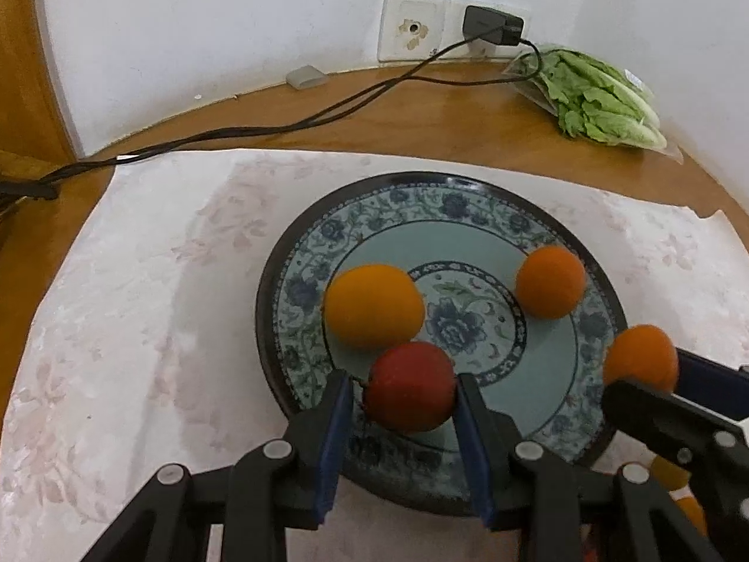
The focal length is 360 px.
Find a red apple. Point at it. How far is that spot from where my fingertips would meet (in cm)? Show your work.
Where the fingertips would meet: at (398, 383), depth ~ 13.1 cm
Red apple: at (411, 387), depth ~ 10.7 cm
Forward = object depth - fingertip depth = 10.7 - 13.1 = -2.4 cm
Right of the fingertips ~ 0.4 cm
Down from the fingertips ~ -0.5 cm
Total distance = sqrt(forward**2 + right**2 + down**2) = sqrt((-2.4)**2 + 0.4**2 + (-0.5)**2) = 2.5 cm
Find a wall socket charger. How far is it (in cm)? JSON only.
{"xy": [494, 23], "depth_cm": 33.2}
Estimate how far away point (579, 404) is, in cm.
14.3
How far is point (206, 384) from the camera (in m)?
0.13
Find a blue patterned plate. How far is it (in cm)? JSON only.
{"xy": [450, 203], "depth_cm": 20.5}
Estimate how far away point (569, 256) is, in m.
0.15
